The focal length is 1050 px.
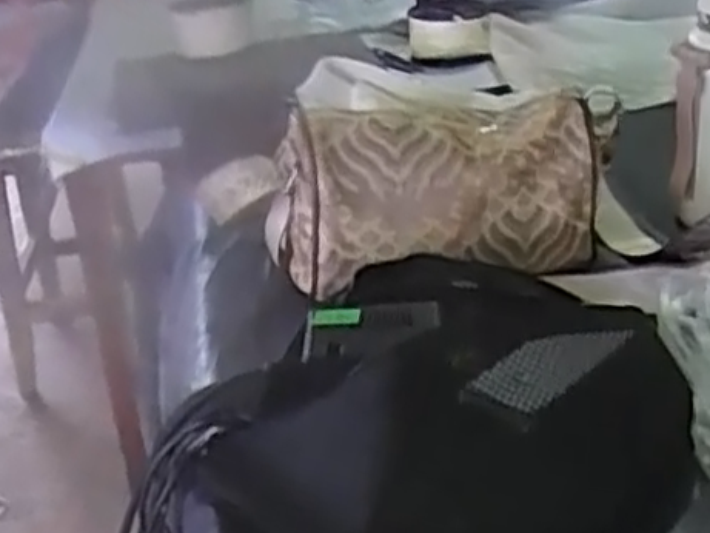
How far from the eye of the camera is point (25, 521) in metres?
1.691

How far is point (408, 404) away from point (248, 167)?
0.275m

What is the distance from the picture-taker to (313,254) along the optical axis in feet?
2.422

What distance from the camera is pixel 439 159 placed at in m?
0.726

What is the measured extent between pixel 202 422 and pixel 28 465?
1.315 m

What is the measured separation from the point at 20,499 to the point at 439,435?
1.334 meters

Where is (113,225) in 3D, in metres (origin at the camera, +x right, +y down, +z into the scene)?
(-0.241, -0.042, 1.072)

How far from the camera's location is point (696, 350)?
60.6cm

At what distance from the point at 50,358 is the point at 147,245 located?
1.220 m

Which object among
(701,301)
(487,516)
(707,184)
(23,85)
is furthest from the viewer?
(23,85)

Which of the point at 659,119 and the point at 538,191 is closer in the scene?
the point at 538,191

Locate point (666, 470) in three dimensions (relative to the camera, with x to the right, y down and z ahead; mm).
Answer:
(169, 111, 566)

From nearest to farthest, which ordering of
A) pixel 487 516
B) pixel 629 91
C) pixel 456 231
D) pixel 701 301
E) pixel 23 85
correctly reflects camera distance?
pixel 487 516 → pixel 701 301 → pixel 456 231 → pixel 629 91 → pixel 23 85

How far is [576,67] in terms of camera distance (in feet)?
3.623

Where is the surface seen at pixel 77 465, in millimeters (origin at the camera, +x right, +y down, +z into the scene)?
(-498, 358, 1969)

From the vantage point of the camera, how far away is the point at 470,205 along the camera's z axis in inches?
28.96

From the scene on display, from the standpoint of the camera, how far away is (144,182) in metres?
1.092

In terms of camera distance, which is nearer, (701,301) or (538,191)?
(701,301)

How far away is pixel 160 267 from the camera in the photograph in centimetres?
95.9

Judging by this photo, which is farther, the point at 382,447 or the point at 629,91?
the point at 629,91

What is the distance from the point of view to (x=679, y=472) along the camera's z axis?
0.569 m

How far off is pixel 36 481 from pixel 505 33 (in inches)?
42.55

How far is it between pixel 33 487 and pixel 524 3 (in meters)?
1.088
